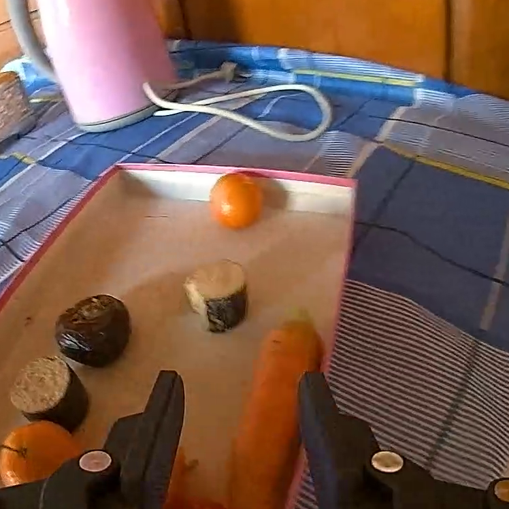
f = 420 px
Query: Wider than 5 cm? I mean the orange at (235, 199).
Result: Nope.
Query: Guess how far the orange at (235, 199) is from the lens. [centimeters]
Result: 27.4 cm.
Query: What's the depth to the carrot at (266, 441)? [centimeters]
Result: 15.9 cm.
